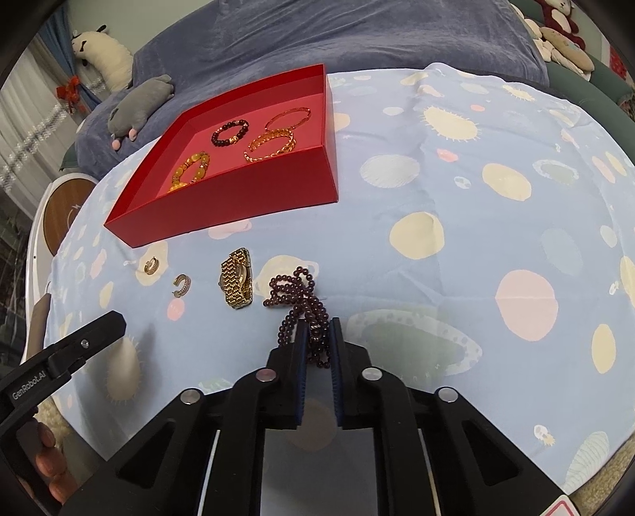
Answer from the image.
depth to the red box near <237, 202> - 17.2 cm
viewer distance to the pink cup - Not visible
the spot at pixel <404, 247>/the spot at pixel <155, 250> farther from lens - The spot at pixel <155, 250>
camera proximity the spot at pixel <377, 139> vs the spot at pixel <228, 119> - The spot at pixel <377, 139>
